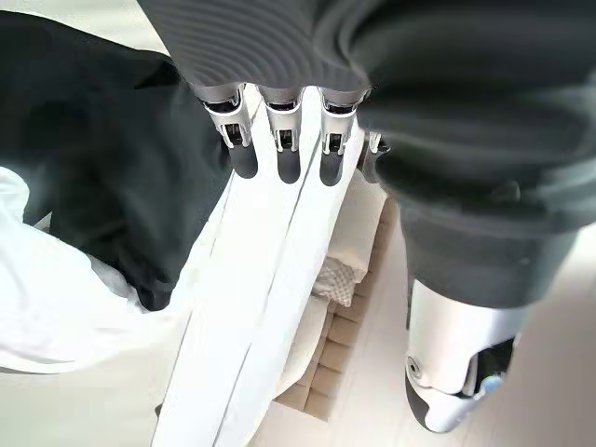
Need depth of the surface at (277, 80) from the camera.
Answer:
8.0 centimetres
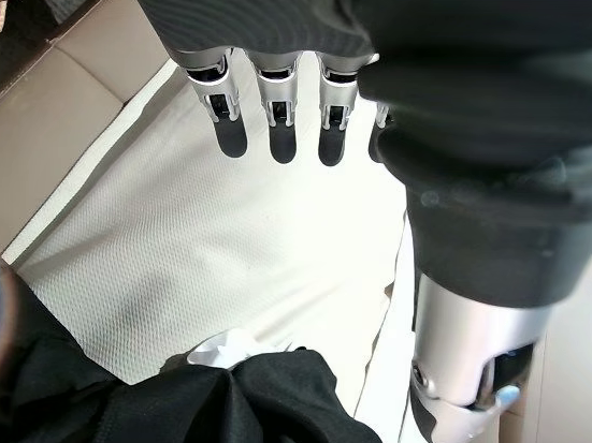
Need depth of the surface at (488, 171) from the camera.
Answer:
5.3 centimetres
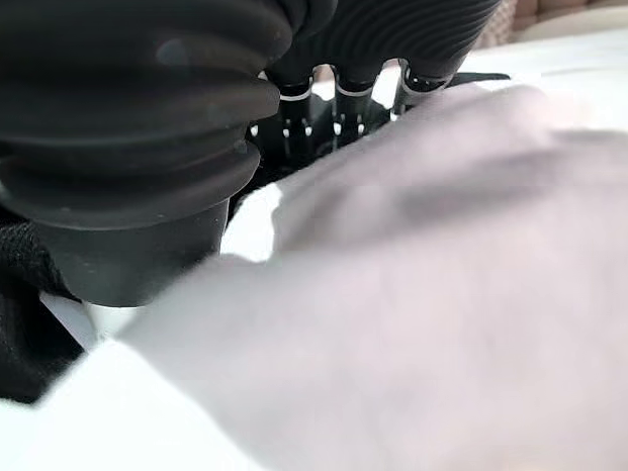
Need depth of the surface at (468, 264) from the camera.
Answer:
11.1 centimetres
